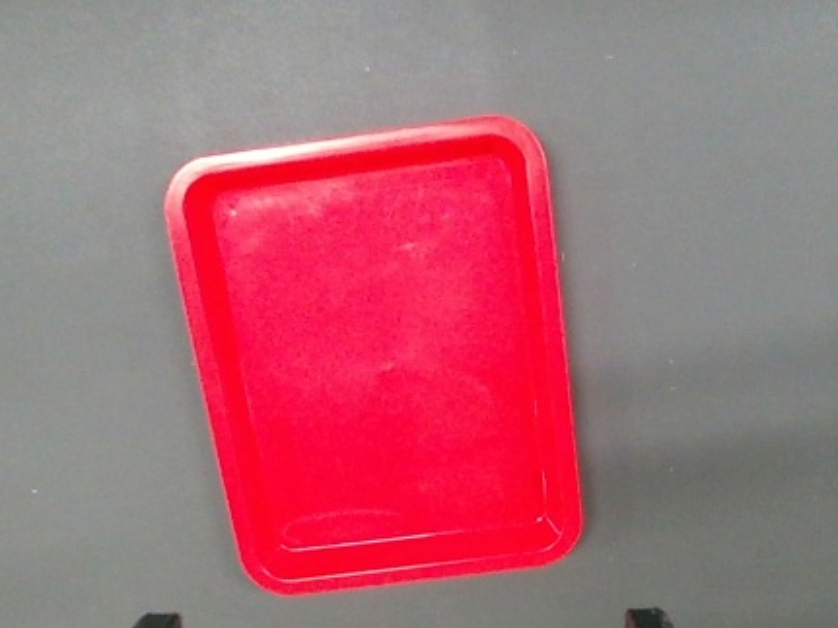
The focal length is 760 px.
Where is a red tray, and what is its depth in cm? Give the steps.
Pixel: (368, 275)
Endpoints: (348, 136), (412, 581)
Span in the image = sqrt((412 - 348)**2 + (581 - 136)**2) = 450 px
Real span ~ 33.7 cm
Distance = focal length * real span / span in the image = 760 * 33.7 / 450 = 56.9 cm
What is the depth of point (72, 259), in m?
0.56
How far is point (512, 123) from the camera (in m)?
0.50
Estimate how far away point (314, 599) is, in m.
0.62
